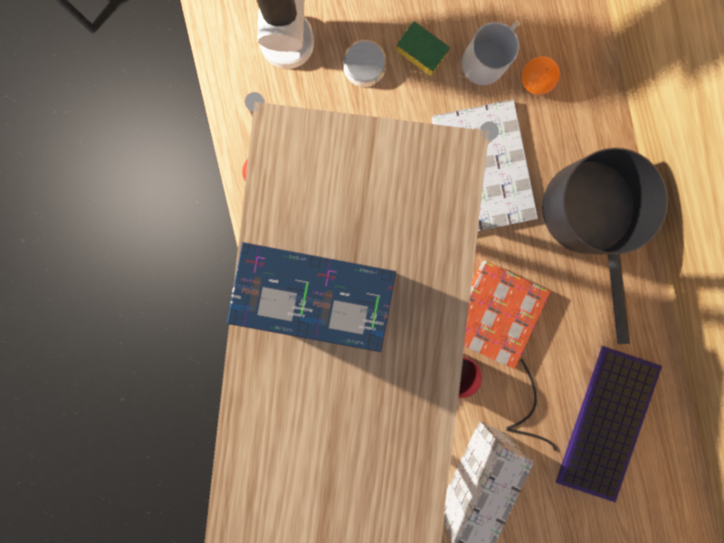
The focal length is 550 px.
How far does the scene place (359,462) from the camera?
19.33 inches

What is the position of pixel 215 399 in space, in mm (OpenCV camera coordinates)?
(-531, 465, 1982)

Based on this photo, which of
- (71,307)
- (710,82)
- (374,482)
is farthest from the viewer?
(71,307)

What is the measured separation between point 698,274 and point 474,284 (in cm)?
41.6

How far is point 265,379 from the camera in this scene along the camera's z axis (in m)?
0.49

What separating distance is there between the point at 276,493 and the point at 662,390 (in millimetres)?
968

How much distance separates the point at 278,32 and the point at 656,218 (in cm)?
78.6

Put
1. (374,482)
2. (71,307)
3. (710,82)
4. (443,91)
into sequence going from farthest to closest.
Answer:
(71,307) > (443,91) > (710,82) > (374,482)

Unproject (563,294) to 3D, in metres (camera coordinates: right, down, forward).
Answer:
(0.419, 0.048, 1.136)

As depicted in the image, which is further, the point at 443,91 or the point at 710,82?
the point at 443,91

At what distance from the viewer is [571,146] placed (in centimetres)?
113.2

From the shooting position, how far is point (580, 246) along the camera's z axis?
1.05 meters

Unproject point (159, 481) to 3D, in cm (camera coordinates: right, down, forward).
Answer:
(-73.4, 76.0, 198.0)

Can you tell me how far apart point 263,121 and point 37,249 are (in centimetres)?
182.2

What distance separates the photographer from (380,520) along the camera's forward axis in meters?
0.49

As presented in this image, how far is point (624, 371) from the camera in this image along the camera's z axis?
1126mm

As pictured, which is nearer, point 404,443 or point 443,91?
point 404,443

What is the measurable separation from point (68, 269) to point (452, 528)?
161.7 cm

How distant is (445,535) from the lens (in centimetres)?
113.6

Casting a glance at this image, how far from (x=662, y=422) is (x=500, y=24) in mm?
875

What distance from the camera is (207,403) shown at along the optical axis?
1.98 m

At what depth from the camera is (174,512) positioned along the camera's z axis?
6.508ft
